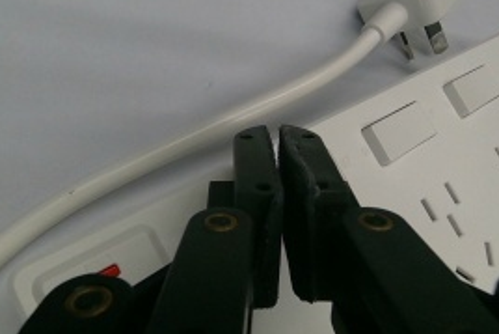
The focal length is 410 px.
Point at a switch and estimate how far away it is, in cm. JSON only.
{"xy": [403, 129], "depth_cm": 13.5}
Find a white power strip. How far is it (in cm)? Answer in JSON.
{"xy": [464, 152], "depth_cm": 14.2}
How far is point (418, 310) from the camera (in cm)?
5.5
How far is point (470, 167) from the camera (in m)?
0.141
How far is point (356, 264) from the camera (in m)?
0.069
